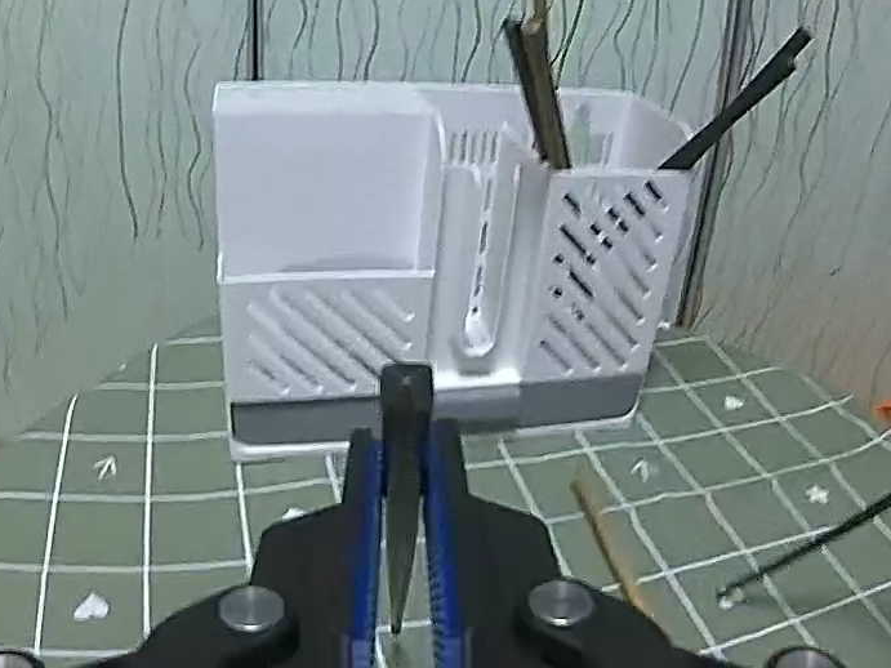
The white slotted utensil holder less wide than 10 cm? (yes/no) Answer: No
I'd like the distance from the camera to the wooden chopstick. Answer: 36.3 cm
Taking depth into account, what's the distance between the wooden chopstick at (609,544) and the green checked table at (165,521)? Answer: 21.9 cm
